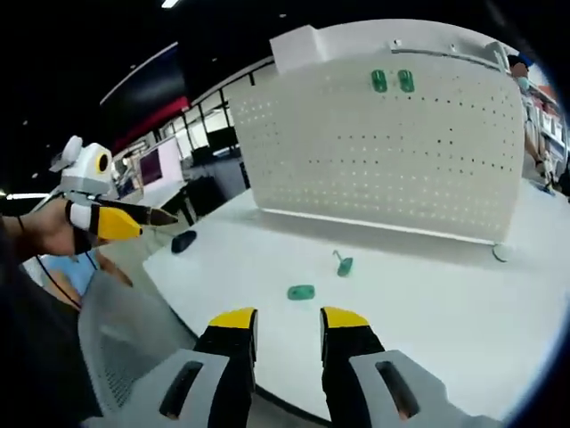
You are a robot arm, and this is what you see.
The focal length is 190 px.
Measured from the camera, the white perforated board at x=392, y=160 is 31.3 centimeters away.
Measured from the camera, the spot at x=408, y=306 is 21.9 centimeters away.
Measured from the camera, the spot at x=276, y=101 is 37.3 centimeters away.
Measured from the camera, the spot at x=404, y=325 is 19.5 centimeters away.
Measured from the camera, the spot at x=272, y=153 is 46.3 centimeters away.
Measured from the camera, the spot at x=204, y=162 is 264.6 centimeters away.
